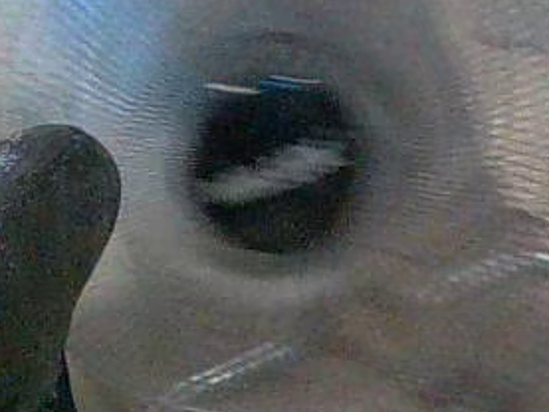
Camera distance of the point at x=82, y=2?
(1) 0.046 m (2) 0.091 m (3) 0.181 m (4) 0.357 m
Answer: (4)
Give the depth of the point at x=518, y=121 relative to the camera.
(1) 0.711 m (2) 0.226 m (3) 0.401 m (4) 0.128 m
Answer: (3)
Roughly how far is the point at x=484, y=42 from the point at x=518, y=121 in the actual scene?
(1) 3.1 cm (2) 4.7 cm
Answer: (2)
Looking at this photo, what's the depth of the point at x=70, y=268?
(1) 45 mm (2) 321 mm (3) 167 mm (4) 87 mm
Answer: (4)
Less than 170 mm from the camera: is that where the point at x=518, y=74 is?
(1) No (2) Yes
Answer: (1)
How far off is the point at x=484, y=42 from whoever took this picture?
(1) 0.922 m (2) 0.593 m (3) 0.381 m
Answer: (3)
